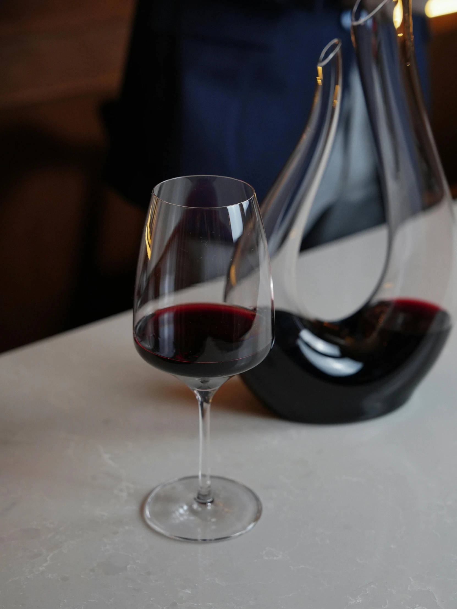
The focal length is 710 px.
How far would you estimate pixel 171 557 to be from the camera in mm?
478

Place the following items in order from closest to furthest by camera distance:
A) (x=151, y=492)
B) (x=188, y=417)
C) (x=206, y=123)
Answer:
(x=151, y=492)
(x=188, y=417)
(x=206, y=123)

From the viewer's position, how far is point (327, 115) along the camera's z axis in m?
0.61

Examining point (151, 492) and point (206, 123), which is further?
point (206, 123)

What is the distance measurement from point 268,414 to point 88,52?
2.46 m

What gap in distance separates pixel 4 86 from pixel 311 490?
244 cm

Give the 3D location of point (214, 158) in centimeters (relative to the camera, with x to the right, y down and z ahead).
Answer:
(-3, -35, 172)

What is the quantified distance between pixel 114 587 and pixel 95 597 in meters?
0.01

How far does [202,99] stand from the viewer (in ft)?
5.55

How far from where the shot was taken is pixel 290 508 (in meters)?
0.53

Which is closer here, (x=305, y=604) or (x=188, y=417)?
(x=305, y=604)

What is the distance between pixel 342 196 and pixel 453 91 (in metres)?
1.88

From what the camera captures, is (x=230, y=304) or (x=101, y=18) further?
(x=101, y=18)

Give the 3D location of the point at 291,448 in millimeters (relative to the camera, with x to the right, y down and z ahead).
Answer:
(53, 122, 602)

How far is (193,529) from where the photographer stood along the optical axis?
1.65ft

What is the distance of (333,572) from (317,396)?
7.1 inches

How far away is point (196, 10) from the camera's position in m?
1.68

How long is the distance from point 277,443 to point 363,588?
6.8 inches

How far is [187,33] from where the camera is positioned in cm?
168

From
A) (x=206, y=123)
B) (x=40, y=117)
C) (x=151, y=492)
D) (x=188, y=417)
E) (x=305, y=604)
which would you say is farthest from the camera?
(x=40, y=117)

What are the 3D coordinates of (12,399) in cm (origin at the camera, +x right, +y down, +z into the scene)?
(-20, 9, 67)

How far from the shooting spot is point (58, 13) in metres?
2.66

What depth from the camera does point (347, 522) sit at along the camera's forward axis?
52 centimetres
